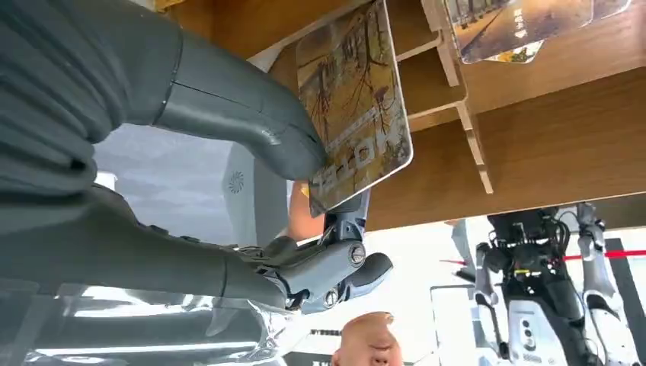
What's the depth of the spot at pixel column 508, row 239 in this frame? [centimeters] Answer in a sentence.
The depth of the spot at pixel column 508, row 239 is 179.0 centimeters.
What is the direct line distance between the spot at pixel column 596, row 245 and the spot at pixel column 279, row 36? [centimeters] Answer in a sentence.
Measured in 3D, the distance from the spot at pixel column 596, row 245 to the spot at pixel column 279, row 36 is 178.6 centimeters.
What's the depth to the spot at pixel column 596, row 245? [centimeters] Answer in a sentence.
Measured from the camera, the spot at pixel column 596, row 245 is 141.8 centimeters away.
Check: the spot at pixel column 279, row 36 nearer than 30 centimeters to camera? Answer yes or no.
Yes
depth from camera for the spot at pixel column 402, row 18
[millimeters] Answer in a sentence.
The spot at pixel column 402, row 18 sits 131 millimeters from the camera.
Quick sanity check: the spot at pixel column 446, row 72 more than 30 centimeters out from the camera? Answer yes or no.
No
